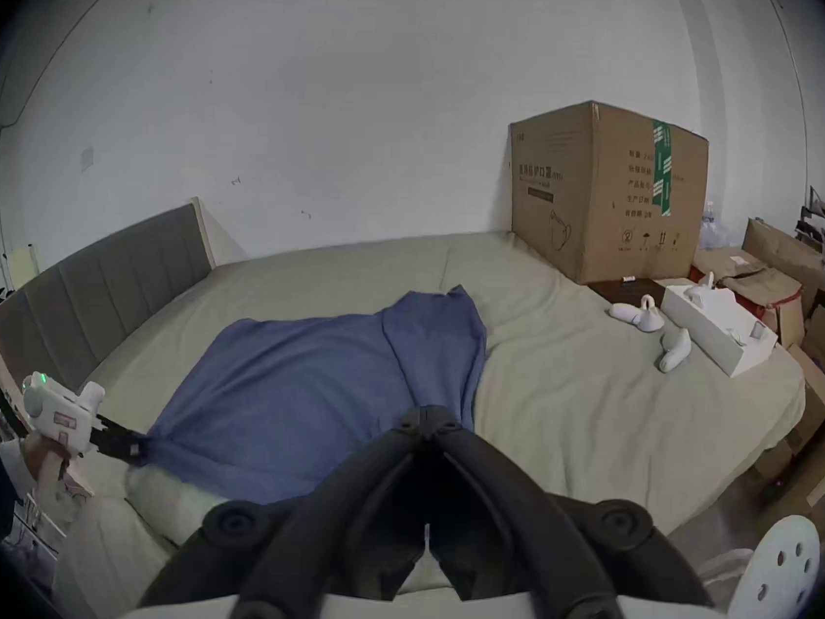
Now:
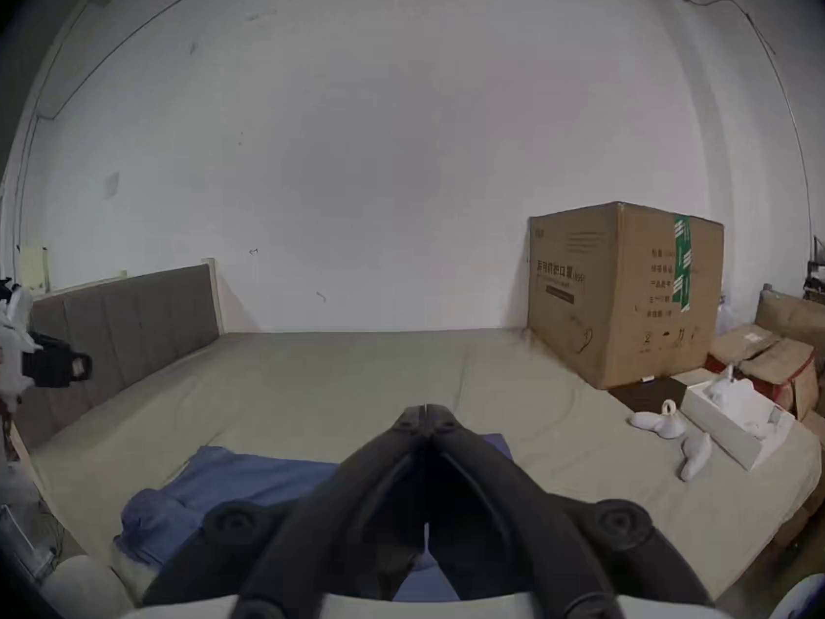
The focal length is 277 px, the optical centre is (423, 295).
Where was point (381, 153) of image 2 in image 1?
[355, 69]
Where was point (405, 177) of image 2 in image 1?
[381, 89]
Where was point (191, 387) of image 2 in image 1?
[189, 317]
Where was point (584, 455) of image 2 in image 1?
[561, 338]
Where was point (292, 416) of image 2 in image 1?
[284, 320]
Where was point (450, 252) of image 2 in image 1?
[430, 158]
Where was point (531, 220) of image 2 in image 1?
[512, 126]
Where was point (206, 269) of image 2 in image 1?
[191, 208]
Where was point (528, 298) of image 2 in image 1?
[511, 202]
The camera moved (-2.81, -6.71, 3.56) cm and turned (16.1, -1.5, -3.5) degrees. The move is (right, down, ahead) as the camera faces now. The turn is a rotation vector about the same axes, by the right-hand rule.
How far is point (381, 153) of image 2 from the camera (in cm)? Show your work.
Same point in image 1: (355, 69)
Lens distortion: too large to triangulate
Estimated depth ≈ 107.6 cm
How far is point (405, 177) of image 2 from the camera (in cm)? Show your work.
Same point in image 1: (381, 89)
Lens distortion: too large to triangulate
Estimated depth ≈ 109.9 cm
